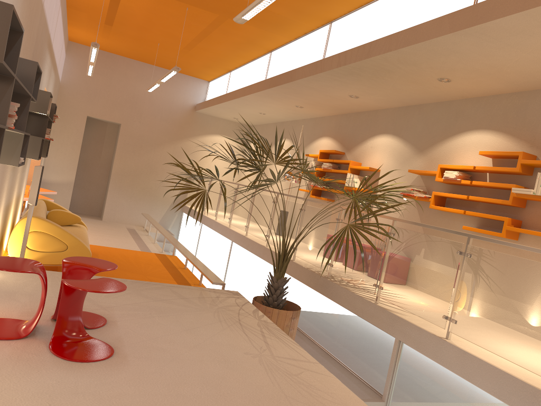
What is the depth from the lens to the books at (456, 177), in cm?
581.3
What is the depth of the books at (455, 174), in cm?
583.0
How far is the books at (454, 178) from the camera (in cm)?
581.9
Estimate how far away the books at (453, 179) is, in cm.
581.6
